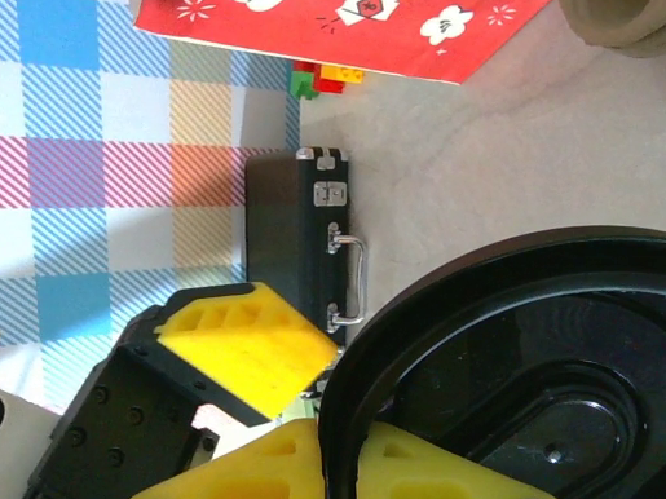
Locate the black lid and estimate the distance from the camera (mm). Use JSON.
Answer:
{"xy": [545, 387], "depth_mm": 102}

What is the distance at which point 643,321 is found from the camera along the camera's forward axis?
0.315ft

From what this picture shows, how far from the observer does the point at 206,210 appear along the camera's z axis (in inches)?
29.15

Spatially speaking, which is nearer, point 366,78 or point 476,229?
point 476,229

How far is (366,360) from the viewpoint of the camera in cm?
8.3

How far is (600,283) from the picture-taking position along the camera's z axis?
74 mm

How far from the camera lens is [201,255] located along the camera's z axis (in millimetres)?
744

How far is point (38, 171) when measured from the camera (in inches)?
24.66

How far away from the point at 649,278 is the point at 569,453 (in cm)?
5.1

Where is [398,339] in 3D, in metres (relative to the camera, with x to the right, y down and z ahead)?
(0.011, 0.014, 0.081)

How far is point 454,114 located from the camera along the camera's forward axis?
44.8cm

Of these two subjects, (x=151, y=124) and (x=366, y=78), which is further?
(x=151, y=124)

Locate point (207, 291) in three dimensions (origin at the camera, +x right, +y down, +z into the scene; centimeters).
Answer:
(-4.6, 1.6, 18.7)

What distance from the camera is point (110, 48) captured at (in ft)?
2.141

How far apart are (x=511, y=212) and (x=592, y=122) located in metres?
0.090

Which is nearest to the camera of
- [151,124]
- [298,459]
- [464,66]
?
[298,459]

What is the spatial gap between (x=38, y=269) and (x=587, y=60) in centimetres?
63.8
